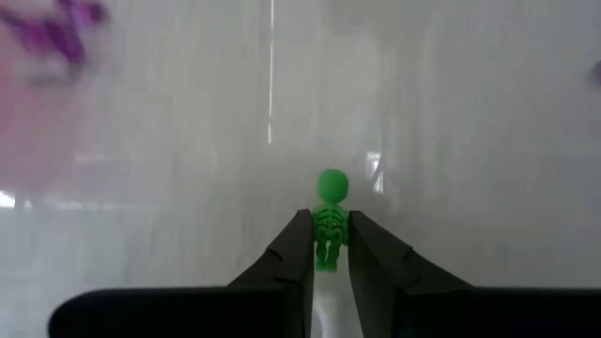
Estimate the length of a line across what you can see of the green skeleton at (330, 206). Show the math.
True size: about 3.7 cm
Opposite edges: (330, 169), (330, 270)
Size in pixels = 270 - 169 = 101 px
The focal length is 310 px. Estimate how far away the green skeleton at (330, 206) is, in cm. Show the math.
Depth = focal length * true size / size in pixels = 310 * 3.7 / 101 = 11.4 cm
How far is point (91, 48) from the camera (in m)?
0.139
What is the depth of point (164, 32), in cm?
13.7
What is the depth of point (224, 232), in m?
0.126
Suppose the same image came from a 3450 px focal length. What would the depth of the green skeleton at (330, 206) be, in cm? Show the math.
Depth = focal length * true size / size in pixels = 3450 * 3.7 / 101 = 126.4 cm
